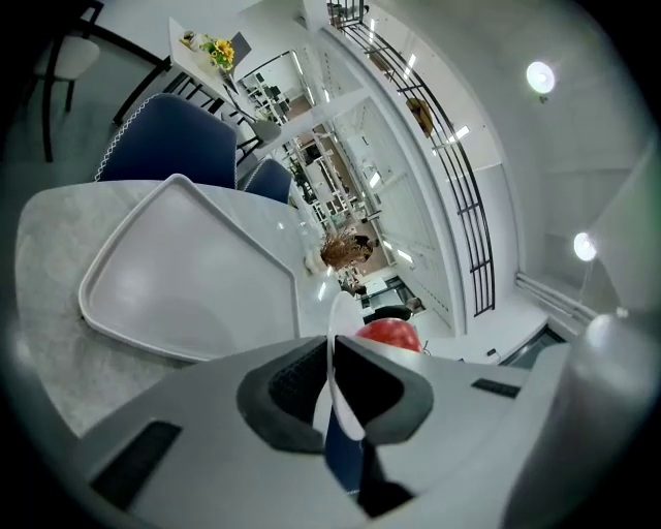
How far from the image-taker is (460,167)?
2.168 metres

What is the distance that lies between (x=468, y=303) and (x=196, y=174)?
13.361ft

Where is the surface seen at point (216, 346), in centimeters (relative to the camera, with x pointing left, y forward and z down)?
(16.3, 17.8, 12.2)

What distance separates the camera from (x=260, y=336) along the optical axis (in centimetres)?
26.7

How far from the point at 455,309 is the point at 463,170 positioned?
2.783 m

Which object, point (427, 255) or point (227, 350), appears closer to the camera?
point (227, 350)

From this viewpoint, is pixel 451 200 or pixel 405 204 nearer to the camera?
pixel 451 200

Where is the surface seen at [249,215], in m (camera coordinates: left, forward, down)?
(0.235, 0.416, -0.135)

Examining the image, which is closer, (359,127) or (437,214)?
(437,214)

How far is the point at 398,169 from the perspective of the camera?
3050 mm

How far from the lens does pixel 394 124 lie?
1974 millimetres

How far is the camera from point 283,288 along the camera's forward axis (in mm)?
407

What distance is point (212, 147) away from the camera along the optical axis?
11.43 inches

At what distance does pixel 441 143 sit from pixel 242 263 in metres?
3.626

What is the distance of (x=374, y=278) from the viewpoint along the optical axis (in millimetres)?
5506

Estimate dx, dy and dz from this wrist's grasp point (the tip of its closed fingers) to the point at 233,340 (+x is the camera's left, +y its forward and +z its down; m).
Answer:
(0.161, 0.101, 0.073)

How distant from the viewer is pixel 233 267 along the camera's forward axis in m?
0.276

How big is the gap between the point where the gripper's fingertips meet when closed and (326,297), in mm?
670

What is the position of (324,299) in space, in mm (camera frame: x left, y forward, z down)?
(25, 721, 177)

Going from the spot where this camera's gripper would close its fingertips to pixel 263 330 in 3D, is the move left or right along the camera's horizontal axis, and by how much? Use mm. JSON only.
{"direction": "left", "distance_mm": 139}

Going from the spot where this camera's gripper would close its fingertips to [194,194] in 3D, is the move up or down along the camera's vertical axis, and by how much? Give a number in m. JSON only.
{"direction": "up", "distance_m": 0.175}

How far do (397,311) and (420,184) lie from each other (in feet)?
7.063

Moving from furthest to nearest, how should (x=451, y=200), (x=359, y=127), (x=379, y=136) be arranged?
(x=359, y=127)
(x=379, y=136)
(x=451, y=200)

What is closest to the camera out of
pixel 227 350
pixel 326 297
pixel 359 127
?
pixel 227 350

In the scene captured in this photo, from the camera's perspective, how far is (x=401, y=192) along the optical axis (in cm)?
350.7

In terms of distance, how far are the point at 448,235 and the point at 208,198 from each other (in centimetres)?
315.5

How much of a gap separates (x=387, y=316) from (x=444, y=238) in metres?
1.702
